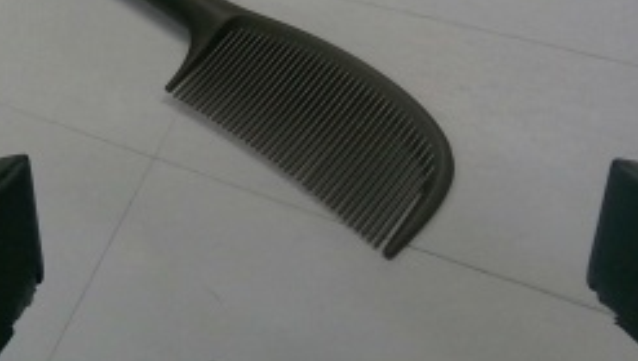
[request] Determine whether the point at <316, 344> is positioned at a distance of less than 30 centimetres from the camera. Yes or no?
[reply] Yes.
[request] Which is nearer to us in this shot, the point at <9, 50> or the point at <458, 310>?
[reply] That's the point at <458, 310>.
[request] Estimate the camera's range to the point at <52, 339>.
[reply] 18.5 centimetres, roughly.
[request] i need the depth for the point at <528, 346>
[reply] Approximately 18.1 centimetres.
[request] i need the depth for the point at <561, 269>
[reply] It's 18.9 centimetres away.
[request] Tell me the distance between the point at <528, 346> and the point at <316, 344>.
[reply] Approximately 6.4 centimetres.
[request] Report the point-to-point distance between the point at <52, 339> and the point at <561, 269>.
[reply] Around 16.8 centimetres.
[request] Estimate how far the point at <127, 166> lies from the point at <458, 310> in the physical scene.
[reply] approx 12.7 centimetres
